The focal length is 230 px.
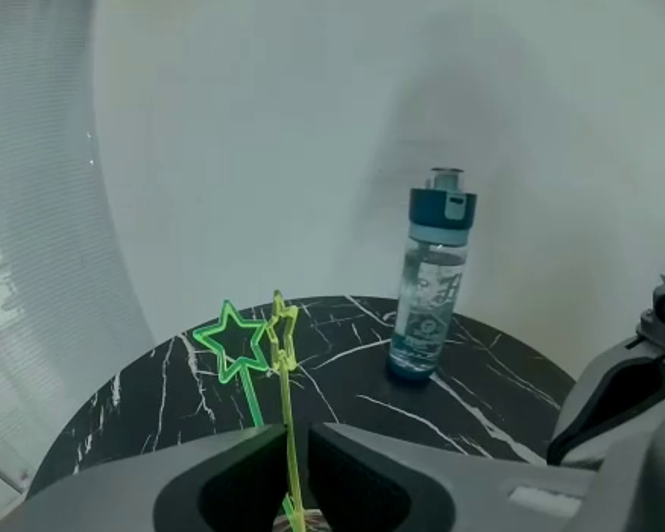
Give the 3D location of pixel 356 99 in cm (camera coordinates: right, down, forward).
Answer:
(6.2, -39.1, 49.9)

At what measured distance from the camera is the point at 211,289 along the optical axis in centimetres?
80.5

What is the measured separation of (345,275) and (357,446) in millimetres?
561

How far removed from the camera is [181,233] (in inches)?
30.46

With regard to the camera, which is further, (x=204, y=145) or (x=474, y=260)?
(x=204, y=145)

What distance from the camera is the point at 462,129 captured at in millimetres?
446

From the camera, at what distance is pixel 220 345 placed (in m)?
0.346

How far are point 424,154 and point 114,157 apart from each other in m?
1.219

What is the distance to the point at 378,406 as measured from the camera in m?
0.250

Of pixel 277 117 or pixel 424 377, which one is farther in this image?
pixel 277 117

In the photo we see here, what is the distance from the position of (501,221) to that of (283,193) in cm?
53.4

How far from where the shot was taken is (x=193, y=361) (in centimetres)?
31.2

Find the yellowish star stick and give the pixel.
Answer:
(284,405)

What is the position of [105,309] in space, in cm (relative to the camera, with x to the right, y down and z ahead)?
(-102.1, 15.4, 73.4)

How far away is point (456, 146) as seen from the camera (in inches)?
18.18

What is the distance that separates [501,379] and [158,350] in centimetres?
58.5

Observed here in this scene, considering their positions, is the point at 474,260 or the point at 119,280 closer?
the point at 474,260

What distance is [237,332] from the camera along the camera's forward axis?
0.394m
